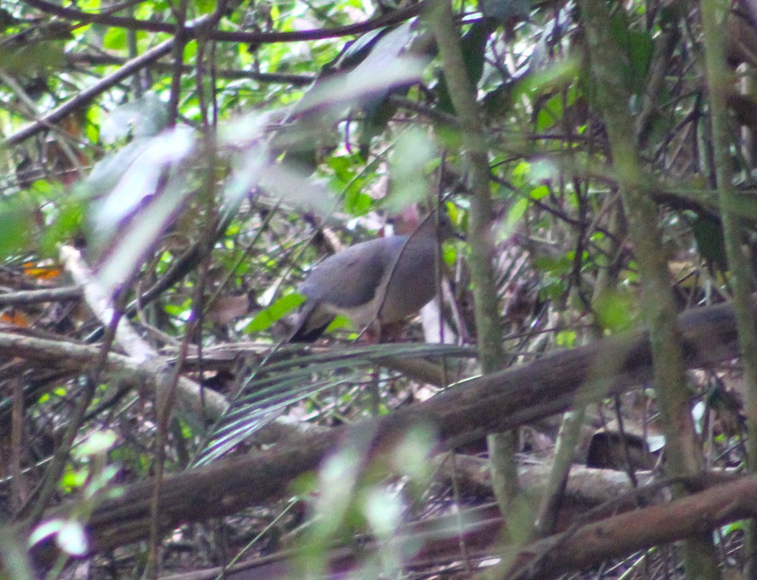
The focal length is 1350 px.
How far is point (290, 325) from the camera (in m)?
2.074
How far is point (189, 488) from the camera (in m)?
0.945
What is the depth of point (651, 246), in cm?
98.8
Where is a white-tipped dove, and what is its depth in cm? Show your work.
Pixel: (372, 282)
Edge pixels: (289, 340), (453, 234)
Span in the image = √((453 − 289)² + (340 − 234)²) = 195 px
Physical span ≈ 29.5 cm
Depth = focal length × physical span / span in the image = 1350 × 29.5 / 195 = 204.2 cm
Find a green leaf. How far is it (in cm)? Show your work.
Pixel: (275, 312)
Edge pixels: (245, 331), (302, 294)
Span in the image = √((302 − 245)² + (331 − 294)²) = 68 px
Physical span ≈ 7.9 cm
Depth = focal length × physical span / span in the image = 1350 × 7.9 / 68 = 156.8 cm
